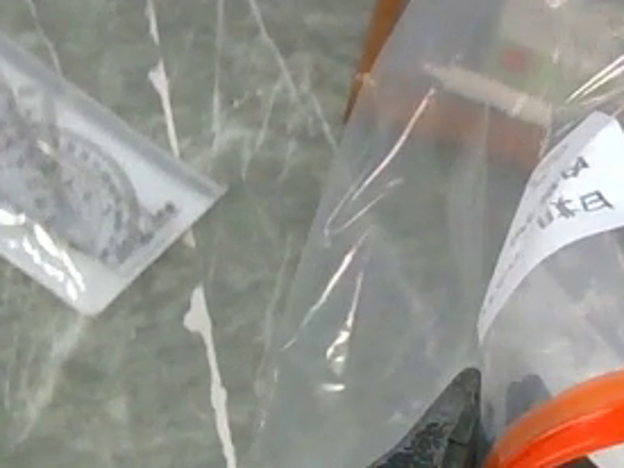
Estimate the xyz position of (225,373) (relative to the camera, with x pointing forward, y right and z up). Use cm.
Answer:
(41.1, -3.3, -5.7)

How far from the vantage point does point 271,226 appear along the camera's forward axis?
0.450 m

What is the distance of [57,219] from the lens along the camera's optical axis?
43.1cm

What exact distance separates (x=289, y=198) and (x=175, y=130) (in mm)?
59

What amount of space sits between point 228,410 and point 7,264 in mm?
104

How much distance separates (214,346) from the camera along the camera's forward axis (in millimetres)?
416

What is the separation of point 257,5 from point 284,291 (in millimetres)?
160

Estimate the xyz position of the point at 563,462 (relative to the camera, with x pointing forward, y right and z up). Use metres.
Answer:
(0.101, 0.027, -0.024)

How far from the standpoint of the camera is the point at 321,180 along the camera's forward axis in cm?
46.7

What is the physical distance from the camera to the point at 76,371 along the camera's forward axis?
1.322ft

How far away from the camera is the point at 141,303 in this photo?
422mm

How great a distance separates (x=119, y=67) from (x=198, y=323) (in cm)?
13.3

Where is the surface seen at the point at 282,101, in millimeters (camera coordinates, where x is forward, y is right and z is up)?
(485, -11, 63)

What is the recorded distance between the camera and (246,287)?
0.432 m

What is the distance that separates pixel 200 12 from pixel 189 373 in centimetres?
18.8

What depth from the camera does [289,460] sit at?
38.7cm

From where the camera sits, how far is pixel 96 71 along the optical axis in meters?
0.476
